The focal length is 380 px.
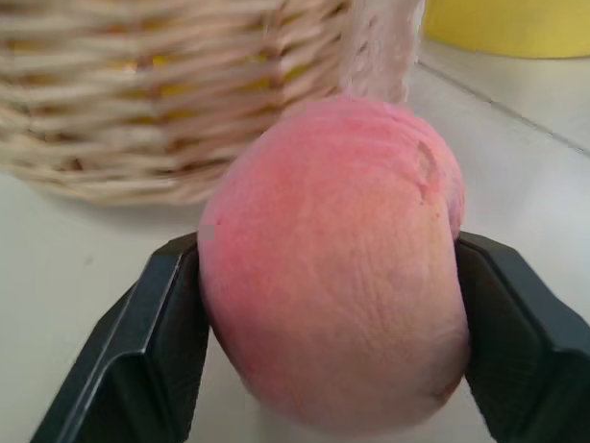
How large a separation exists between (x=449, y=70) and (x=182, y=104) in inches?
6.78

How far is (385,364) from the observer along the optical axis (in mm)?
64

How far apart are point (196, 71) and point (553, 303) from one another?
9.5 centimetres

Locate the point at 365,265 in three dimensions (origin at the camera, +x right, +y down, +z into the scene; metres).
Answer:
(0.012, 0.007, 0.063)

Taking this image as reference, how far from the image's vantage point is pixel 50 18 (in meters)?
0.087

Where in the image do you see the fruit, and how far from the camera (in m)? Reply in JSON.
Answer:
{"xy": [335, 273], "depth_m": 0.063}

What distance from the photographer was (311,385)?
0.066 m

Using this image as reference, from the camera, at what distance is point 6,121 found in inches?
4.34

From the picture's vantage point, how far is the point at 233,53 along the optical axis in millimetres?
100

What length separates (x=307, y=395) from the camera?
0.067m

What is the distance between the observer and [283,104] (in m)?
0.120

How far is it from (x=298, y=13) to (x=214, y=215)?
63 millimetres

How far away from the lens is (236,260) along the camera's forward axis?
68 millimetres

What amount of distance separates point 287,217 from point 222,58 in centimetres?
5.8

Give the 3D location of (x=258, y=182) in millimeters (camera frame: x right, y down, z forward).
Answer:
(-7, -7, 71)

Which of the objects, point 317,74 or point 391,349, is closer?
point 391,349

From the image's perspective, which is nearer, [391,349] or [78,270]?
[391,349]
